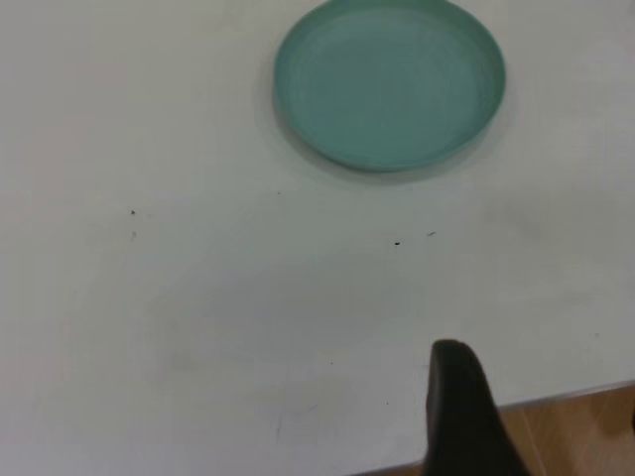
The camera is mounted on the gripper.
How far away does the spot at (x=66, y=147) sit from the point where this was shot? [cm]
51.3 centimeters
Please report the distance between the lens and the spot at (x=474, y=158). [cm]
50.2 centimeters
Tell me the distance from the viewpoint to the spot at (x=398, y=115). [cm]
51.8 centimeters
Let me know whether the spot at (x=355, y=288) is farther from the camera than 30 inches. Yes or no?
no
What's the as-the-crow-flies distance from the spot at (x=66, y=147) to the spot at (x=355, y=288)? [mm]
271 millimeters
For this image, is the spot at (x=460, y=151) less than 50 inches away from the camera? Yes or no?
yes
